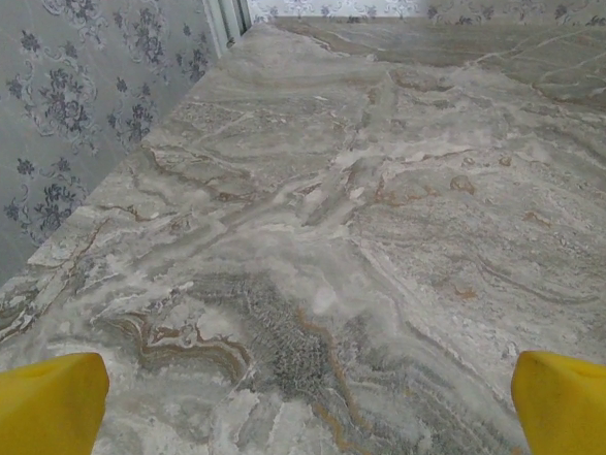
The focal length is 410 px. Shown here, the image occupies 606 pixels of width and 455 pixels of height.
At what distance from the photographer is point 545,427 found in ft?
0.27

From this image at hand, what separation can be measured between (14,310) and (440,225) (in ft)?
0.77

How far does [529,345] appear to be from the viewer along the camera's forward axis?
0.552 feet

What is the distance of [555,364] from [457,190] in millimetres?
165

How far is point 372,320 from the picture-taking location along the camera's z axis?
7.29 inches

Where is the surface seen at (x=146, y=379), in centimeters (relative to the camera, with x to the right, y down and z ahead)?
(-7.0, 6.8, 18.0)

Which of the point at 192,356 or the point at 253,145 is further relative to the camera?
the point at 253,145

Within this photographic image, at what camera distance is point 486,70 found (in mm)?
317

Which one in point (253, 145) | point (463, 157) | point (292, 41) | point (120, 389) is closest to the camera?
point (120, 389)

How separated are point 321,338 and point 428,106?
0.640ft

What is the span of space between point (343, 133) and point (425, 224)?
9.9cm

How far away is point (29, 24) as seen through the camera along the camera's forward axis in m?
0.28

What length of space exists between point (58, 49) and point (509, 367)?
0.35m

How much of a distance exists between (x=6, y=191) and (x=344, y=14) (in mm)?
369

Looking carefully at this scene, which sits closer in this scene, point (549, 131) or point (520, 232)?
point (520, 232)

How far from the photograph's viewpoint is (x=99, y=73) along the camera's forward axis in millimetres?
337

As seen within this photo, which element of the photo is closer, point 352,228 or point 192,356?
point 192,356

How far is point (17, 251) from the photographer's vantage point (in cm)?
29.3

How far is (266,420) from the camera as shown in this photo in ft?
0.53

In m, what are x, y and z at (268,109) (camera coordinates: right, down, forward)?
(-0.027, -0.093, 0.318)

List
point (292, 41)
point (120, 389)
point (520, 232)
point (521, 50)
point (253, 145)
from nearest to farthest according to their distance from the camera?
1. point (120, 389)
2. point (520, 232)
3. point (253, 145)
4. point (521, 50)
5. point (292, 41)

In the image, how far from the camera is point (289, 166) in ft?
0.88

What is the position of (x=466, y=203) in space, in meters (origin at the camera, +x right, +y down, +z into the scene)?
(0.091, -0.013, 0.225)
